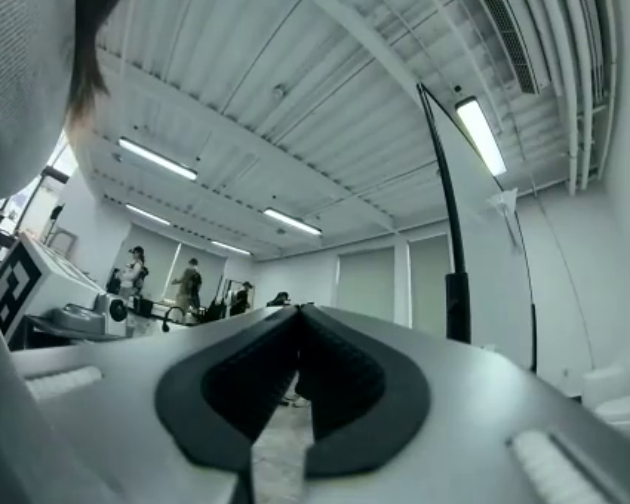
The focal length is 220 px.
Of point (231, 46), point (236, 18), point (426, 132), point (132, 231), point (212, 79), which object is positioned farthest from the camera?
point (132, 231)

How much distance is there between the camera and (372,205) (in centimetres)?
342.9

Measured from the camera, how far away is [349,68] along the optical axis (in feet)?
4.44

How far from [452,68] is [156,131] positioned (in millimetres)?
3328

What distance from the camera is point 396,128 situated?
6.229 feet

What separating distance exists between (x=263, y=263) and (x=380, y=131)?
585.2 cm

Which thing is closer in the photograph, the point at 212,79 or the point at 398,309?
the point at 212,79

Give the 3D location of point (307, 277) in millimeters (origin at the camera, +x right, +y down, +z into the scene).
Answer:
(-180, 640, 5520)

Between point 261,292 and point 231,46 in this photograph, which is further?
point 261,292

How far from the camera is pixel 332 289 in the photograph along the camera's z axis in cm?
486.6

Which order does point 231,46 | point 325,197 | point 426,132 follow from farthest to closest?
point 325,197 > point 426,132 > point 231,46

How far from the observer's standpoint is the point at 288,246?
577.8 cm

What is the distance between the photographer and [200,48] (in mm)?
1194

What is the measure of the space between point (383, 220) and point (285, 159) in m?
1.98

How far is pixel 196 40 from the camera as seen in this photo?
3.692 feet

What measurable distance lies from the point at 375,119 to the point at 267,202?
2.39m

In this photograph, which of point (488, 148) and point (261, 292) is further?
point (261, 292)

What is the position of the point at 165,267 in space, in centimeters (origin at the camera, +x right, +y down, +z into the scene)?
(-435.6, 62.4, 586.5)

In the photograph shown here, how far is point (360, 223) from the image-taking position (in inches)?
163.96

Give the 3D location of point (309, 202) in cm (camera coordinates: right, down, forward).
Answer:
(-9.6, -80.7, 355.6)

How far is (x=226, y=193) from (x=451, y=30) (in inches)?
144.90

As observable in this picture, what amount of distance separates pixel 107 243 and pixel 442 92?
755.9cm

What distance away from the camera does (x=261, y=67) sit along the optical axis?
4.555 ft
